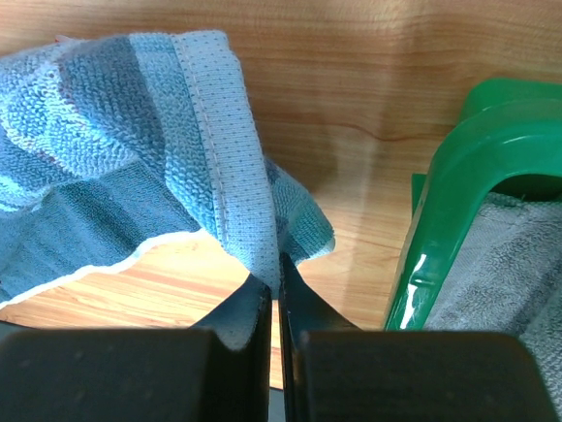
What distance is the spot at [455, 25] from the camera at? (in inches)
4.6 inches
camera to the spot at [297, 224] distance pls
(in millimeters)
139 millimeters
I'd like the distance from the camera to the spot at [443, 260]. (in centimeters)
9.5 centimeters
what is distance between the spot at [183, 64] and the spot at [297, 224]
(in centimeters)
6.6 centimeters
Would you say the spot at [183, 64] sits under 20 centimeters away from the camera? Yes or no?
yes
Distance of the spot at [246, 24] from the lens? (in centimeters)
13.1 centimeters
